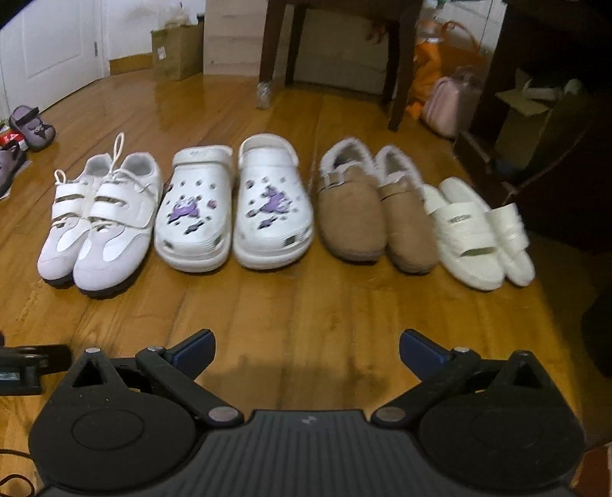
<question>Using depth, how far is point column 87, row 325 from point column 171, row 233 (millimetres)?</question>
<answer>Approximately 171 millimetres</answer>
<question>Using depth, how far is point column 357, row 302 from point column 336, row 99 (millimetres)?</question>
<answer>Approximately 883 millimetres</answer>
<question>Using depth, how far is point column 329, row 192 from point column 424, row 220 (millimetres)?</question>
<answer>Approximately 158 millimetres</answer>
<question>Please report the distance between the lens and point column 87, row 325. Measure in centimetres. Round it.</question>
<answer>Approximately 28 centimetres</answer>
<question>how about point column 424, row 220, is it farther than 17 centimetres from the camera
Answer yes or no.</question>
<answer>Yes</answer>
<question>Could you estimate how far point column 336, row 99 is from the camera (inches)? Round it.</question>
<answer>Approximately 37 inches</answer>
